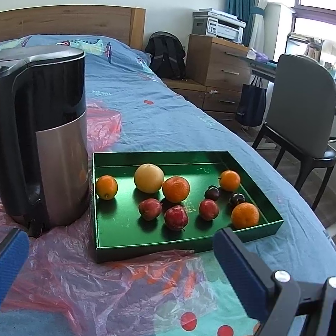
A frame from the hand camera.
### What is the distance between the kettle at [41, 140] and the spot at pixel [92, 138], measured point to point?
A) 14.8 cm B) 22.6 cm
B

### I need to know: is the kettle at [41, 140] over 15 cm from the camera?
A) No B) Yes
B

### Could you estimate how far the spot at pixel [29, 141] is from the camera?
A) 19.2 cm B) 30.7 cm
A

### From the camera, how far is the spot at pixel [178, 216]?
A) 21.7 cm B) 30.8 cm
B

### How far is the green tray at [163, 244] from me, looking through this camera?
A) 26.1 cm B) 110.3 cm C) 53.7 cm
A

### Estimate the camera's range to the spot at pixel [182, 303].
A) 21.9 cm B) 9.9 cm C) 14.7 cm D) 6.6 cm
A

